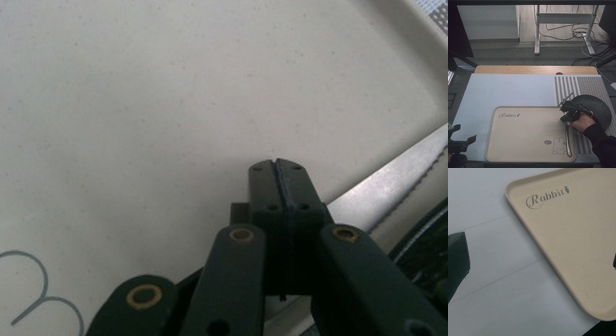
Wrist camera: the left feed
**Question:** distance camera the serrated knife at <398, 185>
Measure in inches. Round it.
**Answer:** The serrated knife at <398, 185> has a depth from the camera of 4 in.

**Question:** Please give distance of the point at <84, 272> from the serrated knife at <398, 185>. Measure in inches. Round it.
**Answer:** A string stretched from the point at <84, 272> to the serrated knife at <398, 185> would measure 5 in.

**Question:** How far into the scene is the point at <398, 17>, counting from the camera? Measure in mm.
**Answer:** The depth of the point at <398, 17> is 103 mm.

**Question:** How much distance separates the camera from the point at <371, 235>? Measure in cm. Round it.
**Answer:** The distance from the camera to the point at <371, 235> is 11 cm.

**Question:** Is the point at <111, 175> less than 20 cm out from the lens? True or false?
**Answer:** true

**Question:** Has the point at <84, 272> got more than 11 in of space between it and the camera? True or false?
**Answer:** false

